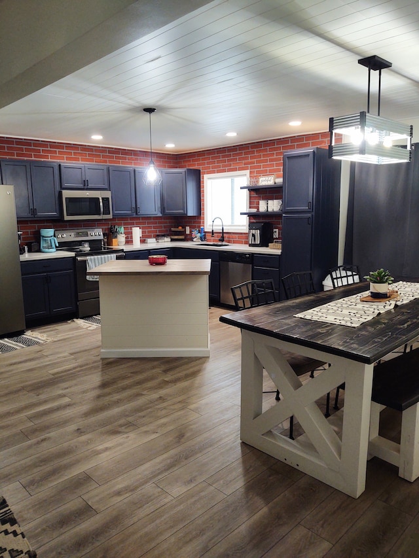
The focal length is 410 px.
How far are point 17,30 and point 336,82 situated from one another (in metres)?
2.30

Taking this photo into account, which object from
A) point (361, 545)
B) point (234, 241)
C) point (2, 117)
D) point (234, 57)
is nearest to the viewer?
point (361, 545)

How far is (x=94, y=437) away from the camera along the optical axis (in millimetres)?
2600

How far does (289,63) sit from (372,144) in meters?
0.81

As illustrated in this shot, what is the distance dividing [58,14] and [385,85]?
255 cm

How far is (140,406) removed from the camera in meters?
3.01

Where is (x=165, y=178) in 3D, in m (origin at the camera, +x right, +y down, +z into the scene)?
(-0.71, -1.64, 6.70)

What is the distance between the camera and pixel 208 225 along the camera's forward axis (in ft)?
22.7

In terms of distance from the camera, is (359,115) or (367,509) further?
(359,115)

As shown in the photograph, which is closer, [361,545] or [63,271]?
[361,545]

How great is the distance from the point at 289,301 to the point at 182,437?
1.20 m

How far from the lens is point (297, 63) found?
2.78 meters

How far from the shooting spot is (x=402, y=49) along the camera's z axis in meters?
2.56

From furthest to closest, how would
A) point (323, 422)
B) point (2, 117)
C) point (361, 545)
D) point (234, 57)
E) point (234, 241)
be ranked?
point (234, 241), point (2, 117), point (234, 57), point (323, 422), point (361, 545)

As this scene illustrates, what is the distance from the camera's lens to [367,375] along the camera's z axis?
76.7 inches

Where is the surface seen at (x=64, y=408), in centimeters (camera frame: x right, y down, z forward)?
(-106, 95, 300)

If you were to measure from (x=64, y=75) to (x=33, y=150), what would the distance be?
12.2 feet

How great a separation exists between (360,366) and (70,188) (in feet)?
16.0

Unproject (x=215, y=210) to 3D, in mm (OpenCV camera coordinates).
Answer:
(93, -1147, 6828)

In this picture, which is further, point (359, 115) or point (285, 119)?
point (285, 119)

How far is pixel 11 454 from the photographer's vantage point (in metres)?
2.45

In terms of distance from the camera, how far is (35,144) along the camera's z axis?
558 cm

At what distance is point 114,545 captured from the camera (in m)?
1.76
